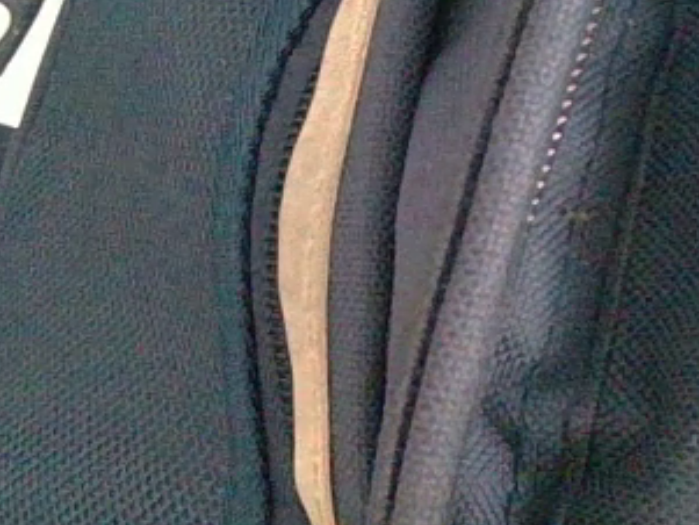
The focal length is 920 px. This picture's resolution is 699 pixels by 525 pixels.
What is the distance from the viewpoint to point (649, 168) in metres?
0.10

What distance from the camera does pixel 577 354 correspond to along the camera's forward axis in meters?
0.10

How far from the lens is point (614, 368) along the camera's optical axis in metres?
0.10

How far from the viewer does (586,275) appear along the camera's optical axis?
0.10m

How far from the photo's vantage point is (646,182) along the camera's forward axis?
0.10 m

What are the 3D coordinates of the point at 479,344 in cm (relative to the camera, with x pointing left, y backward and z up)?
(-1.1, -7.5, -0.7)

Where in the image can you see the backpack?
(80, 389)

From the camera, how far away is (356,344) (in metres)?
0.09

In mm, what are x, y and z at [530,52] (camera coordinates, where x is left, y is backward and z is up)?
(-15, -74, 17)

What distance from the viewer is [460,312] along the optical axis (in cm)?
7.5

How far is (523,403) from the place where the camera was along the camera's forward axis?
0.10 meters
